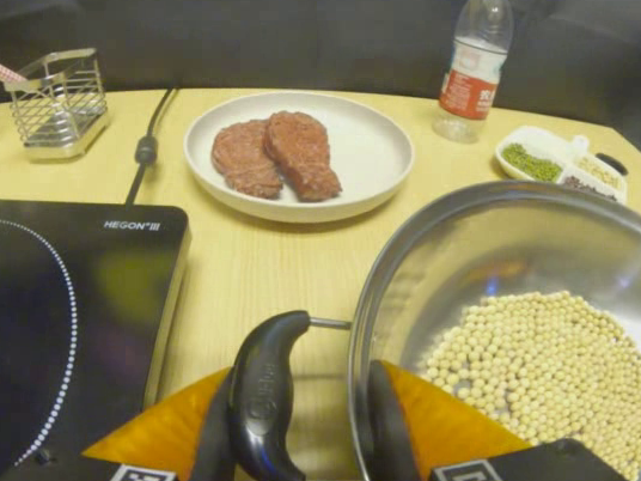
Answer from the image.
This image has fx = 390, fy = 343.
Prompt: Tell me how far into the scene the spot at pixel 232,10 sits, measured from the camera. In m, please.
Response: 0.401

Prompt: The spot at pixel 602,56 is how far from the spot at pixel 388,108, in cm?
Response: 42.9

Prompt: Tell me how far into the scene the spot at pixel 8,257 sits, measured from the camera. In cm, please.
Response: 17.5

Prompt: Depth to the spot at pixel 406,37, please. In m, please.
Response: 0.449

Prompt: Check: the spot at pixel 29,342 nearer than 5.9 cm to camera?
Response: no

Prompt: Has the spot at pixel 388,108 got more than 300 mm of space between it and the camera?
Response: yes

